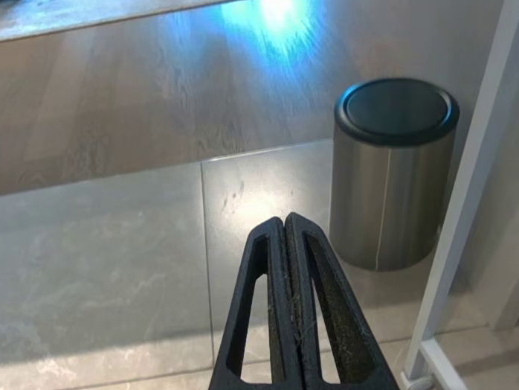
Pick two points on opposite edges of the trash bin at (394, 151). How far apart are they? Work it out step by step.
True size ≈ 35.3 cm
Endpoints: (389, 269), (398, 78)
Size in pixels = √((398 − 389)² + (269 − 78)²) = 191 px
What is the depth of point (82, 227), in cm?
112.4
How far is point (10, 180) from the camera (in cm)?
127.9
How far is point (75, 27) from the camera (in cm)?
185.9
